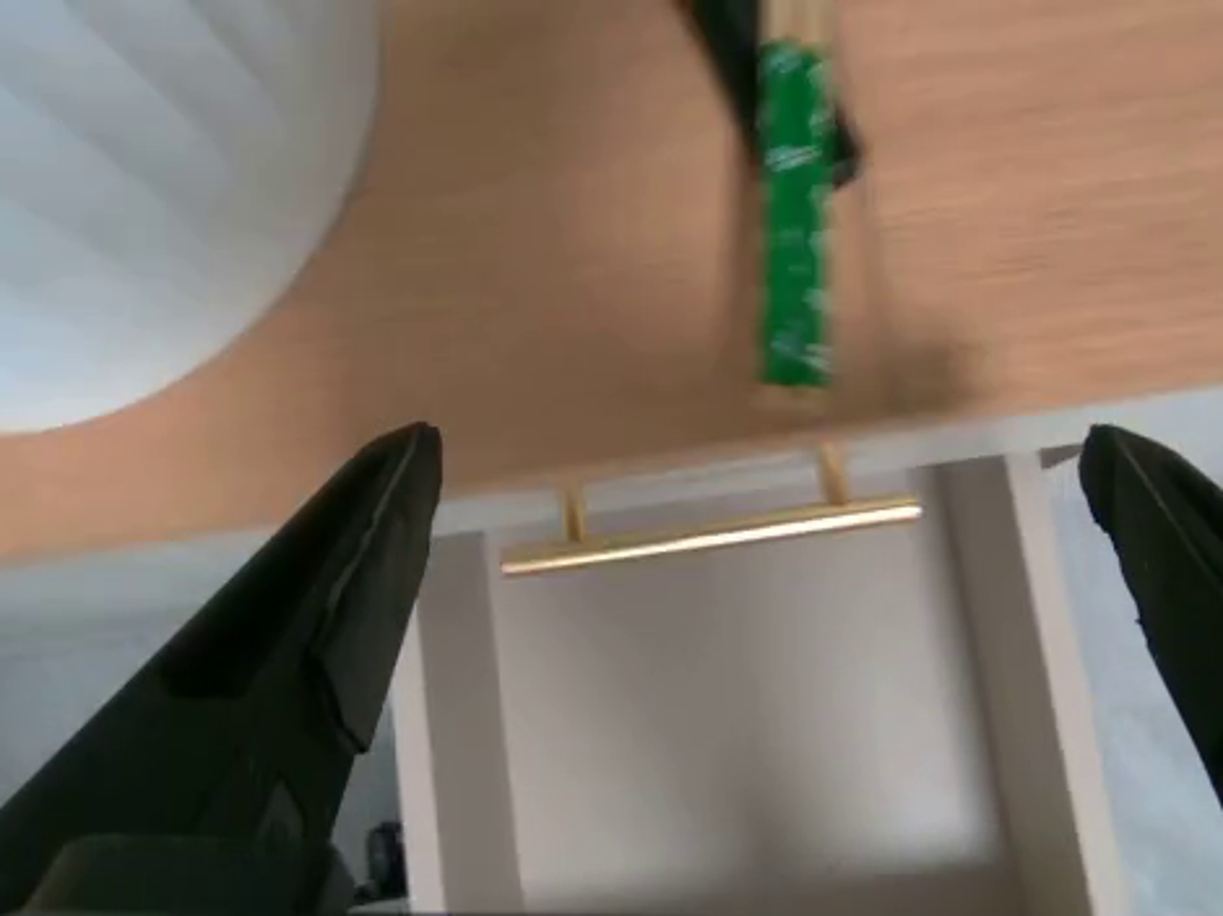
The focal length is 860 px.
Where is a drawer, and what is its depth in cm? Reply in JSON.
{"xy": [763, 729], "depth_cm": 57.8}
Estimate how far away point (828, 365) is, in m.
0.186
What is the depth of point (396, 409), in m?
0.185
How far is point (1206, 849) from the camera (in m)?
0.883
